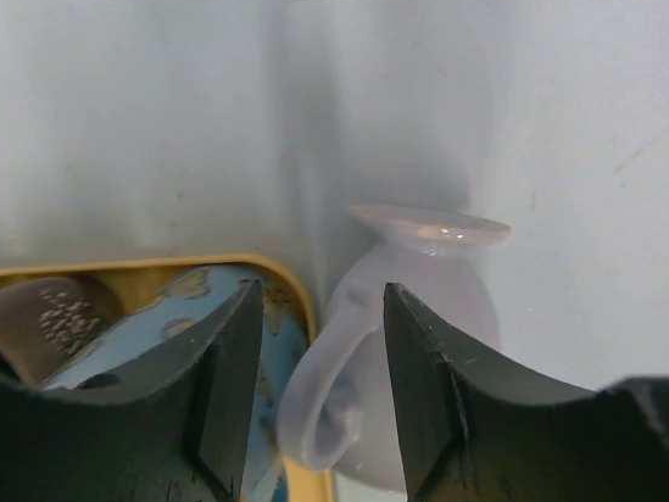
Starting at the gripper's fingertips, how far do you go along each camera axis (x right, y down, z forward) to get to the light blue mug? Answer in cm as x, y, z.
Answer: (-5.5, 0.8, 3.7)
Compute the offset of the handle from the fingertips (where they meet when closed) in the camera frame, x right, y down, z forward, in cm.
Answer: (0.0, 4.3, 1.3)
